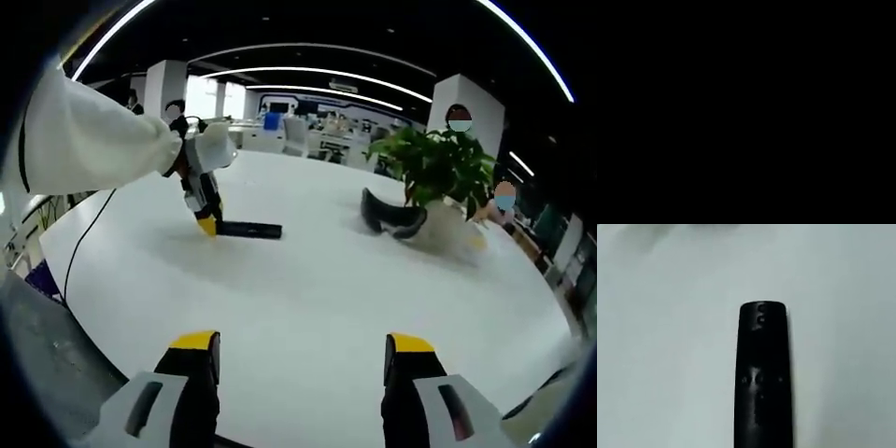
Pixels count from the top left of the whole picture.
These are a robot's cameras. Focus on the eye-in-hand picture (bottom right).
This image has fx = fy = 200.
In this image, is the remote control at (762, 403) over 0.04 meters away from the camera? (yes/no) Yes
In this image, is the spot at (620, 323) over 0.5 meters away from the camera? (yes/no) No
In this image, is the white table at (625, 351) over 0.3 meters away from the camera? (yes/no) No
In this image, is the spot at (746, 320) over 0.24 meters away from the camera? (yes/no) No
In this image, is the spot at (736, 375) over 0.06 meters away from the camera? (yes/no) Yes
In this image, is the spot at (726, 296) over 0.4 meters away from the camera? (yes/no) No
